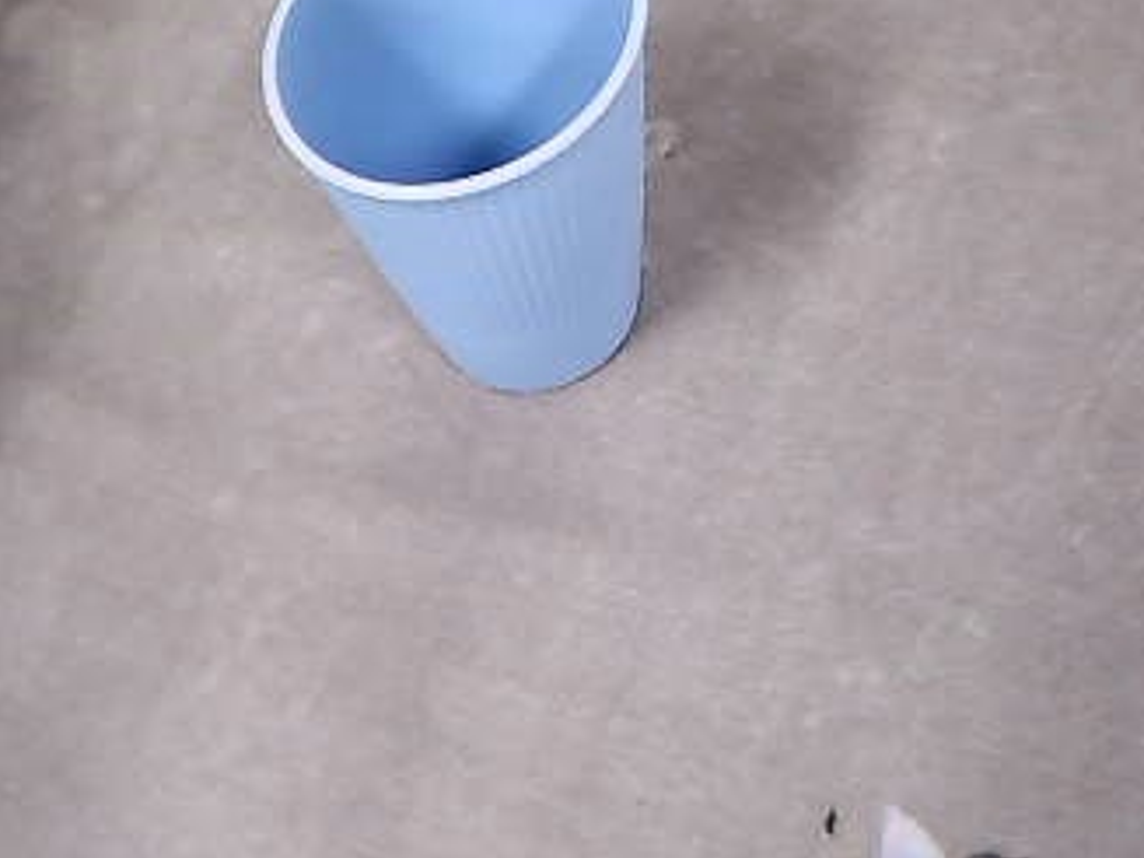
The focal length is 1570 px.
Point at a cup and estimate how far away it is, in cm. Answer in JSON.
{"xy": [456, 89], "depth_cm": 39.0}
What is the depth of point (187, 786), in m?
0.40
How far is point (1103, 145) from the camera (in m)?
0.40
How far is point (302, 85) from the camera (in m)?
0.34
